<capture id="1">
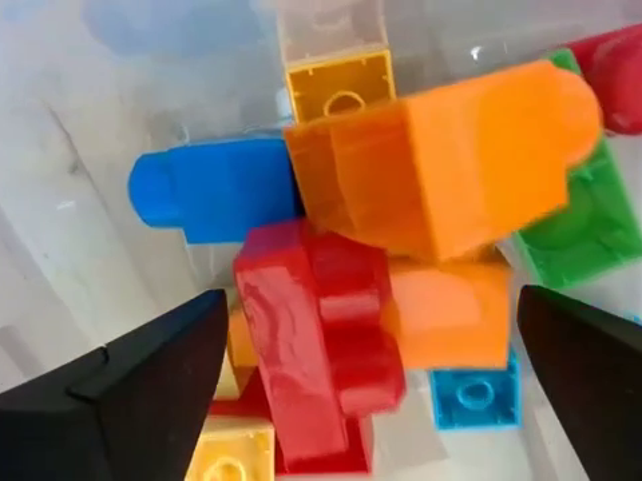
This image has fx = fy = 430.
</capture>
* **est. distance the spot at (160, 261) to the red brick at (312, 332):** 102 mm
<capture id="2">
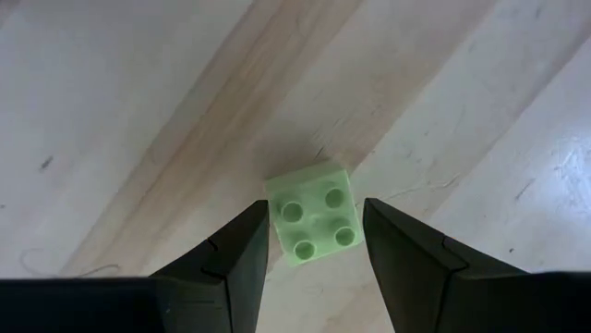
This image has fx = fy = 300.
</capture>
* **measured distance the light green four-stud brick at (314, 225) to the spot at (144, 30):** 95 mm
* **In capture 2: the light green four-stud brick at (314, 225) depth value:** 113 mm
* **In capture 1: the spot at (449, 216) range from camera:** 86 mm
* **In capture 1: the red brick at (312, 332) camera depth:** 112 mm
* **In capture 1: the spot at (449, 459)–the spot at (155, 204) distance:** 170 mm
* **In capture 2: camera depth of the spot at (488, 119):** 137 mm
